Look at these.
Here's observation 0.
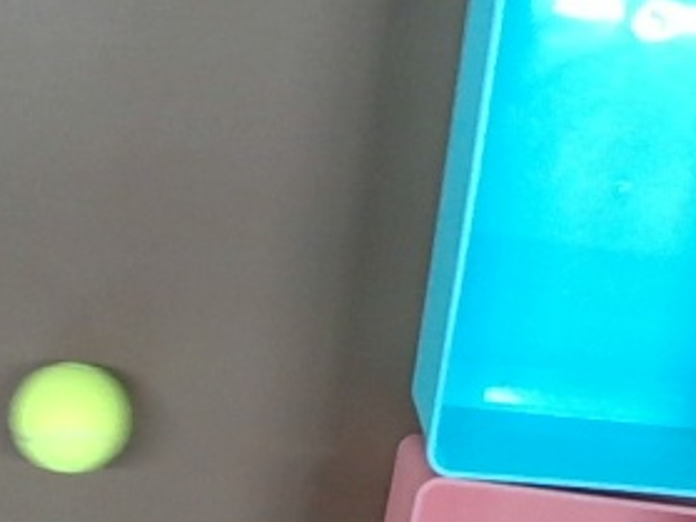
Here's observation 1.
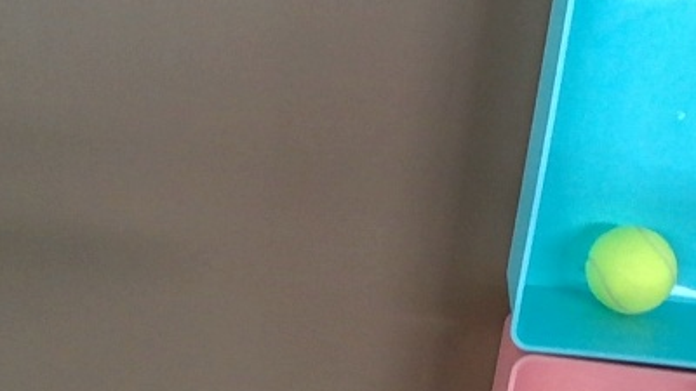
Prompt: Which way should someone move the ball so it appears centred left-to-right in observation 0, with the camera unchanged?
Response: right

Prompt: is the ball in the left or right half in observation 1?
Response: right

